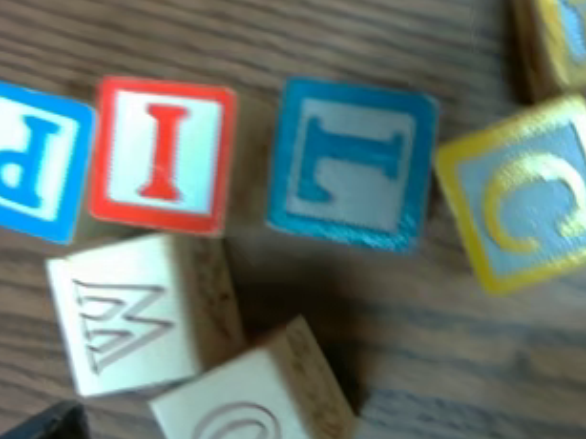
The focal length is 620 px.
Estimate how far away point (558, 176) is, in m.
0.111
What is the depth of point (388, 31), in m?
0.145
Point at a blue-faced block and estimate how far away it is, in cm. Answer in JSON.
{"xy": [357, 130], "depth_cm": 11.8}
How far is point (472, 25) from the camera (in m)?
0.141
